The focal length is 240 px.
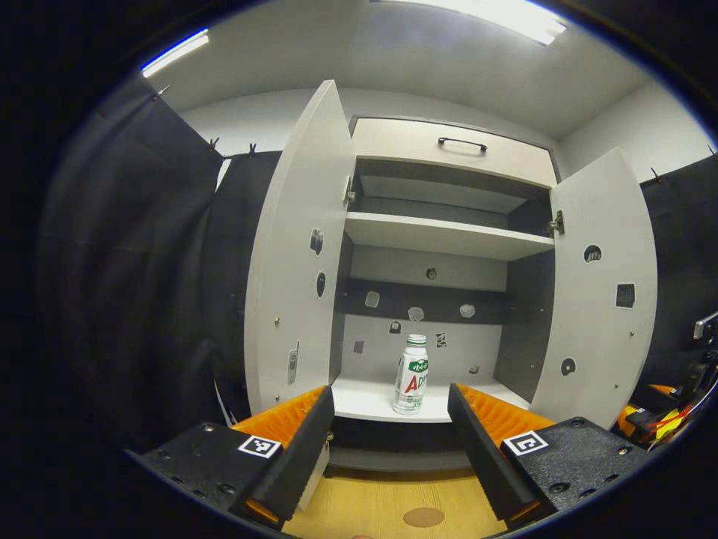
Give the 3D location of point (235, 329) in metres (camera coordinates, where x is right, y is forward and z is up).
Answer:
(-0.520, 0.875, -0.276)

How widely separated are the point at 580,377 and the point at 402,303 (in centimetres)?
52.7

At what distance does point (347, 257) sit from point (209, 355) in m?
0.782

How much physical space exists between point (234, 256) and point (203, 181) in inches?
16.98

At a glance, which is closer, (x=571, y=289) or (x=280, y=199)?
(x=280, y=199)

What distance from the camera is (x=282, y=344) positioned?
0.230 meters

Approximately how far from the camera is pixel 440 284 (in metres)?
0.687

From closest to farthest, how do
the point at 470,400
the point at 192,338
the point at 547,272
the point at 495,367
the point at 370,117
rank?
1. the point at 470,400
2. the point at 547,272
3. the point at 370,117
4. the point at 495,367
5. the point at 192,338

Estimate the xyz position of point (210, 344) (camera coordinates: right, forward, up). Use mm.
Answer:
(-645, 830, -350)

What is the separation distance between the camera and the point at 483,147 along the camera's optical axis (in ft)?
1.458

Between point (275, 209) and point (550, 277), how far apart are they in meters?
0.559

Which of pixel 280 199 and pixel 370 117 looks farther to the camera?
pixel 370 117

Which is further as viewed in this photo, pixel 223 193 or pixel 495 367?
pixel 223 193

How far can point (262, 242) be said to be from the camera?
198mm

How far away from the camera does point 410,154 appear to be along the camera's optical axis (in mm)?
475

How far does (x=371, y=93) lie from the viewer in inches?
58.75

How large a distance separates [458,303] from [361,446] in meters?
0.556

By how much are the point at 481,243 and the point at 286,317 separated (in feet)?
1.545

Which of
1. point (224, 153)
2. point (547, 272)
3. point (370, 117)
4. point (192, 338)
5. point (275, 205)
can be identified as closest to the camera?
point (275, 205)

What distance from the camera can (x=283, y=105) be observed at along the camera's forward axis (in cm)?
134.4

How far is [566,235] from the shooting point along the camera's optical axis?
35.8cm

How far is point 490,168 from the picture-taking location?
444mm

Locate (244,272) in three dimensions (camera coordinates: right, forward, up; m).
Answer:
(-0.484, 0.930, -0.011)
